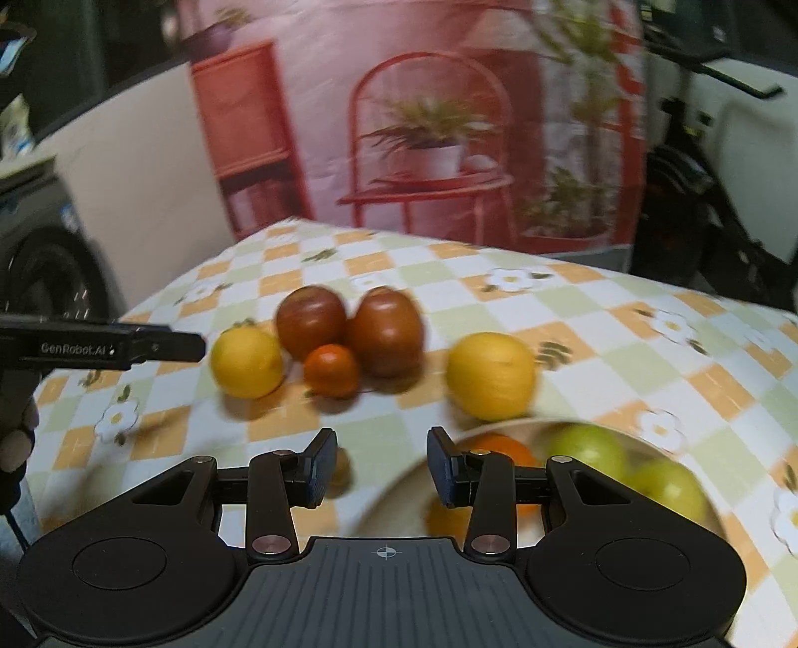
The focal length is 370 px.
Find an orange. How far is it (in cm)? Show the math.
Location: (330, 368)
Edges: (303, 371), (358, 371)
Span in pixels = 358 - 303 = 55 px
Actual span ≈ 3.9 cm
Depth = focal length * actual span / span in pixels = 370 * 3.9 / 55 = 26.2 cm
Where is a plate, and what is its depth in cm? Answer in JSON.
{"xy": [397, 514], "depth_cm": 17.6}
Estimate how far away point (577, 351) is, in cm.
27.6
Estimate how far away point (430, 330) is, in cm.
32.7
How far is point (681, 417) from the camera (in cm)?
19.9
